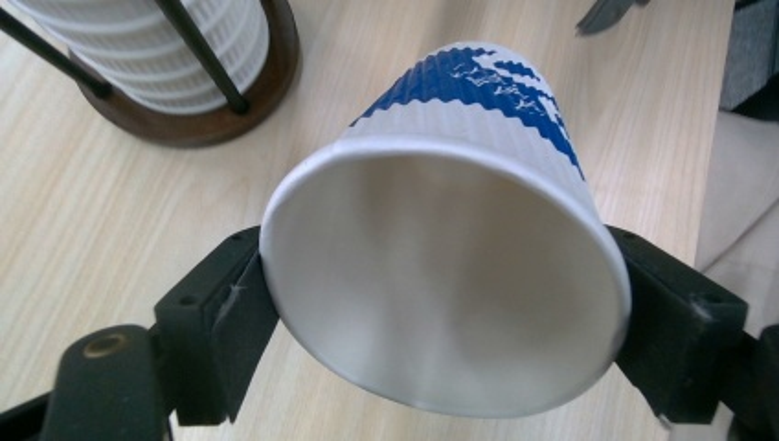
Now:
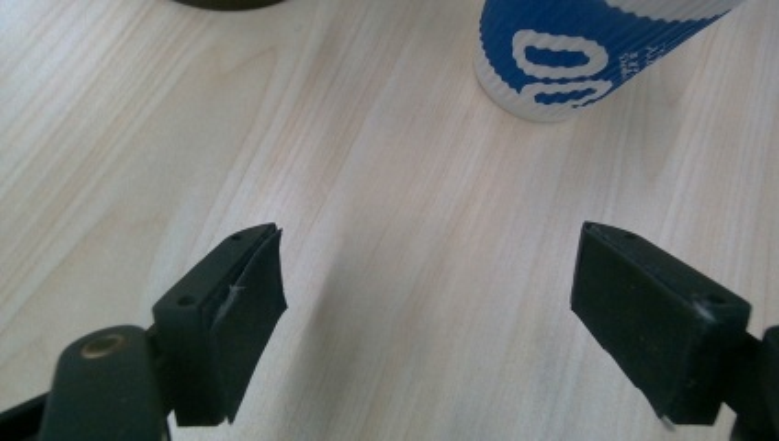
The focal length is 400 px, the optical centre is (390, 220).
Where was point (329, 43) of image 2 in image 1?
[292, 166]
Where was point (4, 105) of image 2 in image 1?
[32, 261]
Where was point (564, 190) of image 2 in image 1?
hidden
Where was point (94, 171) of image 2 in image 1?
[114, 308]
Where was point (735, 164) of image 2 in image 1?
[637, 231]
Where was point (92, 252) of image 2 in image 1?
hidden
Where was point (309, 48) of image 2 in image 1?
[275, 174]
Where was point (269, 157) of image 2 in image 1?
hidden
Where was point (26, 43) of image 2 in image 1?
[39, 202]
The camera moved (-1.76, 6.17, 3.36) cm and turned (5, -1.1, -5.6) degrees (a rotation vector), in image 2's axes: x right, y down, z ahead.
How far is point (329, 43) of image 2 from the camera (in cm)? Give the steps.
Match in image 1: (292, 166)
Lens distortion: small
With the camera's turn undone = (292, 166) rotated by (-5, 1.1, 5.6) degrees = (305, 193)
Shift in y = 193 - 43 = 150 px
Pixels from centre = 193 - 220 = -27 px
Depth = (focal length * move down - pixels from centre * move ahead) / shift = (400 * 6.17 - (-27) * 3.36) / 150 = (2468 - (-90.72)) / 150 = 2558.72 / 150 = 17.1 cm
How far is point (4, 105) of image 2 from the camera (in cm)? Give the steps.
Match in image 1: (32, 261)
Lens distortion: small
With the camera's turn undone = (32, 261) rotated by (-5, 1.1, 5.6) degrees = (39, 261)
Shift in y = 261 - 105 = 156 px
Pixels from centre = 261 - 220 = 41 px
Depth = (focal length * move down - pixels from centre * move ahead) / shift = (400 * 6.17 - 41 * 3.36) / 156 = (2468 - 137.76) / 156 = 2330.24 / 156 = 14.9 cm
